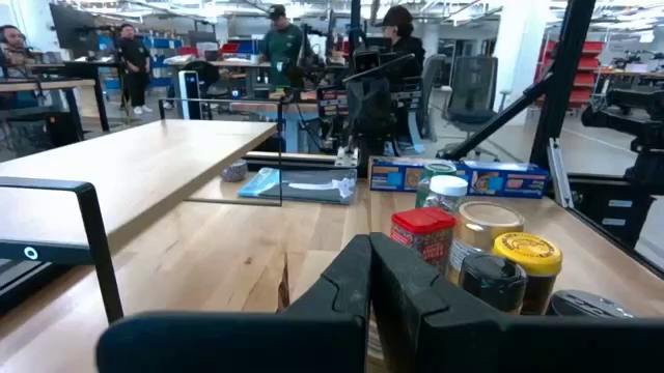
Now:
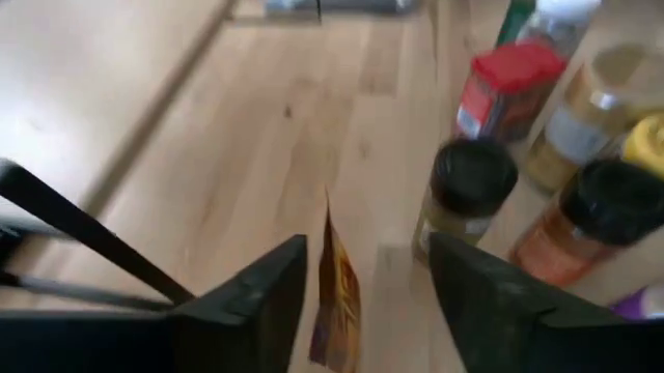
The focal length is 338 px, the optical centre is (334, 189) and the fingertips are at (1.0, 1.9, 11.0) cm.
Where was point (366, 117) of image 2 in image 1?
[315, 264]
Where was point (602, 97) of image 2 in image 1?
[473, 225]
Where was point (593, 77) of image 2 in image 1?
[466, 214]
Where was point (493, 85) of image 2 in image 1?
[408, 229]
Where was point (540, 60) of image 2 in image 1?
[438, 217]
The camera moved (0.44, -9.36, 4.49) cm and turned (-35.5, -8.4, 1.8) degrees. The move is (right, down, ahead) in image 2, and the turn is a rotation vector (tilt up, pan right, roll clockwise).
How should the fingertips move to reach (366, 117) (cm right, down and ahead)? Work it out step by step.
In image 1: (315, 264)
Lens distortion: small
With the camera's turn undone = (315, 264) rotated by (35.5, 8.4, -1.8) degrees = (366, 45)
Parallax in y = 45 - 117 = -72 px
Pixels from centre = 45 - 189 = -144 px
Depth = (focal length × move down - pixels from centre × move ahead) / parallax = (338 × (-9.36) - (-144) × 4.49) / (-72) = (-3163.68 - (-646.56)) / (-72) = -2517.12 / (-72) = 35.0 cm
Right of the camera = (x - centre x) × depth / focal length = (366 - 334) × 35.0 / 338 = 3.3 cm
Down from the camera = (y - centre y) × depth / focal length = (117 - 189) × 35.0 / 338 = -7.5 cm
From the fingertips = (right, down, depth) - fingertips = (3.3, -7.5, 35.0) - (1.0, 1.9, 11.0) = (2.3, -9.4, 24.0) cm
Between the fingers? no
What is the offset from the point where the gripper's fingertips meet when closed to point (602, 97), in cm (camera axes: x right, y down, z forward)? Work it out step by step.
In image 1: (473, 225)
Lens distortion: small
With the camera's turn undone = (473, 225) rotated by (35.5, 8.4, -1.8) degrees = (562, -16)
Parallax in y = -16 - 97 = -113 px
Pixels from centre = -16 - 189 = -205 px
Depth = (focal length × move down - pixels from centre × move ahead) / parallax = (338 × (-9.36) - (-205) × 4.49) / (-113) = (-3163.68 - (-920.45)) / (-113) = -2243.23 / (-113) = 19.9 cm
Right of the camera ≈ 16.1 cm
Down from the camera ≈ -5.5 cm
From the fingertips = (right, down, depth) - fingertips = (16.1, -5.5, 19.9) - (1.0, 1.9, 11.0) = (15.1, -7.4, 8.9) cm
Between the fingers? no
